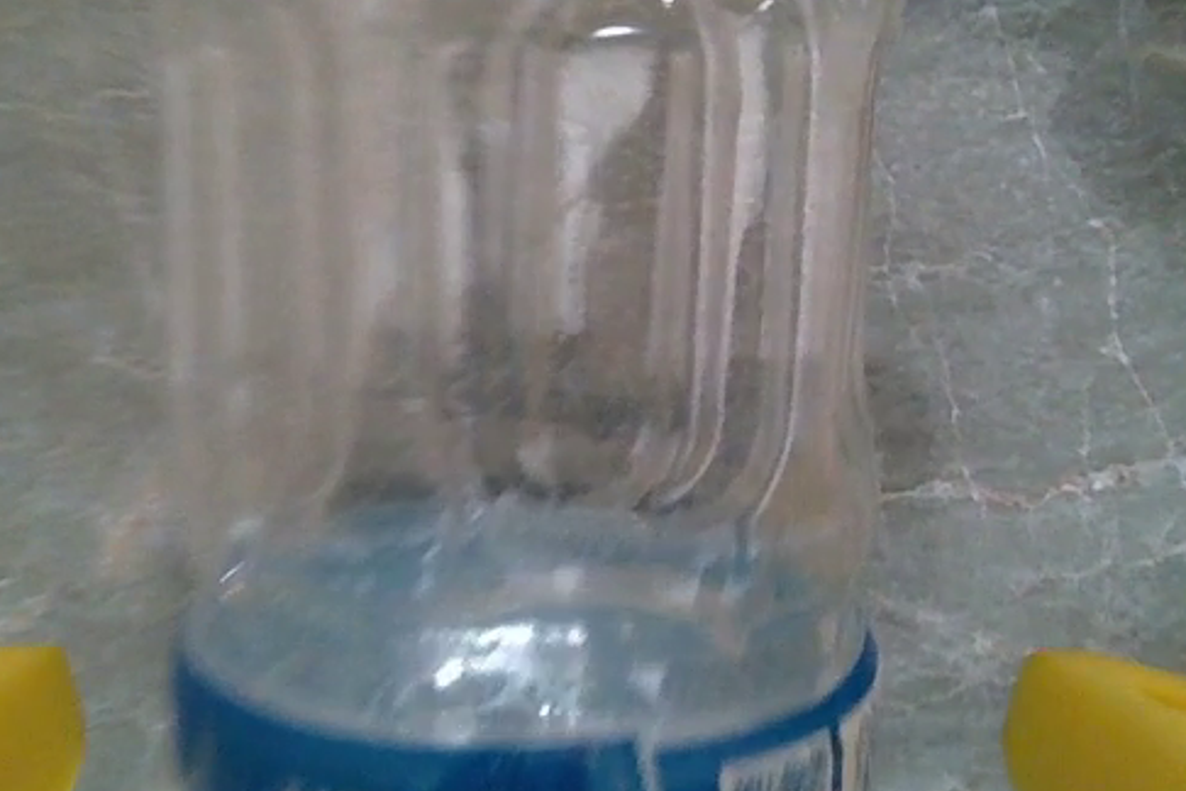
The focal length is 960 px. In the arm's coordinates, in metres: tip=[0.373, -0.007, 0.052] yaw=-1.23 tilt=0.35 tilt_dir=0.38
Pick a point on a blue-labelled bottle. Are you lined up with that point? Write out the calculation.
Blue-labelled bottle: pixel (525, 23)
Going straight down, the gripper lands at: (539, 692)
Error right in the picture ≈ -0.001 m
Error up in the picture ≈ 0.070 m
Picture right, in the arm's axes = (cos(yaw), sin(yaw)) = (cos(-1.23), sin(-1.23)) = (0.334, -0.942)
Picture up, in the arm's axes = (-sin(yaw), cos(yaw)) = (0.942, 0.334)
Move = error right × picture right + error up × picture up = -0.001 × (0.334, -0.942) + 0.070 × (0.942, 0.334) = (0.066, 0.024) m
Goal = tip + move = (0.373, -0.007) + (0.066, 0.024) = (0.439, 0.017) m
Distance to move = √(0.066² + 0.024²) = 0.070 m
Lined up (within 0.02 m)? 0.070 ≥ 0.02, so no
